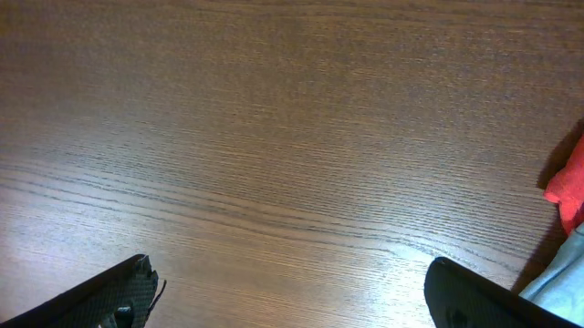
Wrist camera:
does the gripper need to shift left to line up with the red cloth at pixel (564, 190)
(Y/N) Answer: N
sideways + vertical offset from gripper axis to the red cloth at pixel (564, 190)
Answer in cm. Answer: 18.0 cm to the right, then 2.5 cm down
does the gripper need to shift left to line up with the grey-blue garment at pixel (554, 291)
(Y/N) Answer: N
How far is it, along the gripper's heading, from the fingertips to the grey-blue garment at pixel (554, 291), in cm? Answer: Roughly 8.4 cm
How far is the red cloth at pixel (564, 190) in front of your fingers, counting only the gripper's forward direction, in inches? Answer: Roughly 3.8 in
